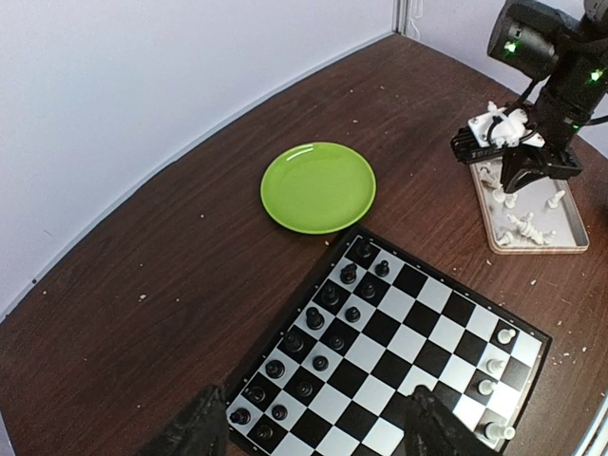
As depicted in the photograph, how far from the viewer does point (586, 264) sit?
337 mm

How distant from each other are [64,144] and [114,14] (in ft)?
0.646

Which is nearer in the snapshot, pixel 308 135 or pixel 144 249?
pixel 144 249

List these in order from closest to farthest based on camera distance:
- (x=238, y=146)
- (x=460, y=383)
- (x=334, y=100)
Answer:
(x=460, y=383), (x=238, y=146), (x=334, y=100)

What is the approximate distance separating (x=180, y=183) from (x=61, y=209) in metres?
0.211

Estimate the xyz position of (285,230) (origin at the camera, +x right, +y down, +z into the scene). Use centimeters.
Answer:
(-3.4, -0.9, 40.5)

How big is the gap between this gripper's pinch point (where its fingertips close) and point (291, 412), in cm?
22.8

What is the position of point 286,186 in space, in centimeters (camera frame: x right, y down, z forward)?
(-3.5, -6.9, 42.9)

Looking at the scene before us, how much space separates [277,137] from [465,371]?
1.374ft

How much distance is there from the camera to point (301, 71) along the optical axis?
23.14 inches

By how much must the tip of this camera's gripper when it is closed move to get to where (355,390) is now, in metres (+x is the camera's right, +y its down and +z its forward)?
(0.042, 0.099, 0.197)

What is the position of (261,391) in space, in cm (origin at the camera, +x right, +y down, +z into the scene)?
(-5.1, 15.5, 29.5)

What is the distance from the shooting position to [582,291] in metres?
0.321

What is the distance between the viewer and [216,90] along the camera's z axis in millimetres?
490

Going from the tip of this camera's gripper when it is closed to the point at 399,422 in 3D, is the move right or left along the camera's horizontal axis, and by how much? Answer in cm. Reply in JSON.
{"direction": "right", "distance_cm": 8.4}

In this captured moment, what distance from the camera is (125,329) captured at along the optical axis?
35.5 cm

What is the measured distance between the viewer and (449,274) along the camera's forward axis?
0.357 meters

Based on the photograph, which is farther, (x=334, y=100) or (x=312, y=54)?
(x=312, y=54)

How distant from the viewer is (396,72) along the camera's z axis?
55.8 centimetres

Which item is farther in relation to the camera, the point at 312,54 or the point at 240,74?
the point at 312,54

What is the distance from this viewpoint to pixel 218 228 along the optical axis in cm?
41.5

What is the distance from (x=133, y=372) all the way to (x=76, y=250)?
238 millimetres

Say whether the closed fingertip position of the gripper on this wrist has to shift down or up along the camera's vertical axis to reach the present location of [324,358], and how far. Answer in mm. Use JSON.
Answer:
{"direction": "down", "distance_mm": 68}

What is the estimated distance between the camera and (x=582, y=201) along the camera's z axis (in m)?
0.384

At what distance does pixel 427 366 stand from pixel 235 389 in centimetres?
19.9

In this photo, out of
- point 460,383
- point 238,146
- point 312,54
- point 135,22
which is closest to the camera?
point 460,383

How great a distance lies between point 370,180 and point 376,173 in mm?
32
